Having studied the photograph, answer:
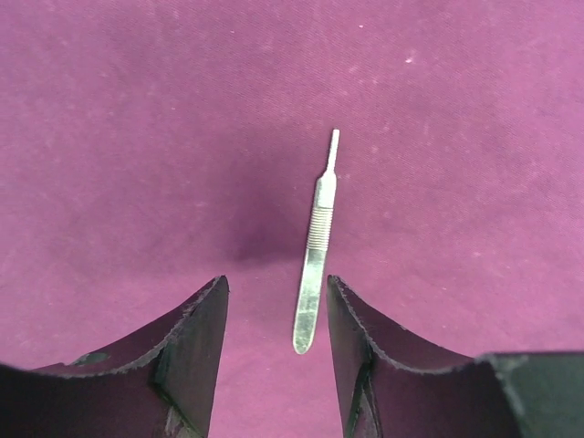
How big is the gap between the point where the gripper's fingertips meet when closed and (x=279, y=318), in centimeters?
4.3

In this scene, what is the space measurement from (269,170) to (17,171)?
9.9 centimetres

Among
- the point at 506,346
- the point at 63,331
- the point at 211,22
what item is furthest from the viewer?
the point at 506,346

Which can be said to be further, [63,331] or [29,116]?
[63,331]

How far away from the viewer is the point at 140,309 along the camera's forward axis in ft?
0.567

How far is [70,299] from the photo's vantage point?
16.7 cm

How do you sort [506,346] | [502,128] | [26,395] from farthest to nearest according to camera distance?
[506,346], [502,128], [26,395]

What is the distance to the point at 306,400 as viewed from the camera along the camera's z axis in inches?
8.27

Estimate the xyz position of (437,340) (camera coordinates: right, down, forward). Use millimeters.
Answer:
(79, 67, 199)

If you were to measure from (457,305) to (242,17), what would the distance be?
0.169 metres

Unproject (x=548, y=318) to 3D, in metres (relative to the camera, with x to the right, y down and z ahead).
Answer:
(0.142, 0.055, 0.199)

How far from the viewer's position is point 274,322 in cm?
18.3

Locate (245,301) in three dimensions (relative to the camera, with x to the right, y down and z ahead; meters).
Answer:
(-0.026, 0.039, 0.176)

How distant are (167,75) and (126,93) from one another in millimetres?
17

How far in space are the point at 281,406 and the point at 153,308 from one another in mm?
98

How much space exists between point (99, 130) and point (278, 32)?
0.078 meters

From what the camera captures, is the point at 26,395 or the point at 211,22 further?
the point at 211,22

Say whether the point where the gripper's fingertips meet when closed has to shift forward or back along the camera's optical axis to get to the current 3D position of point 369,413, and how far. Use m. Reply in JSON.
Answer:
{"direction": "back", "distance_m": 0.077}

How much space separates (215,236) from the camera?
0.160 metres

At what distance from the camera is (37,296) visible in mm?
164

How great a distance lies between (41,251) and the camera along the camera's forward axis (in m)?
0.155

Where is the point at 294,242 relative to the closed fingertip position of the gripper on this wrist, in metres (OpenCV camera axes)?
(0.006, -0.015, 0.016)

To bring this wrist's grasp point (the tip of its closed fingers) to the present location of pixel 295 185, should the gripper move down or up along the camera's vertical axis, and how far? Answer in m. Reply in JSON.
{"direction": "up", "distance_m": 0.040}

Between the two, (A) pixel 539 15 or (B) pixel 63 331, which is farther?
(B) pixel 63 331

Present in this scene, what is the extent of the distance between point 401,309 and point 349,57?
0.412 feet

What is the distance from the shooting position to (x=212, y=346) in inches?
4.45

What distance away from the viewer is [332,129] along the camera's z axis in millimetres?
144
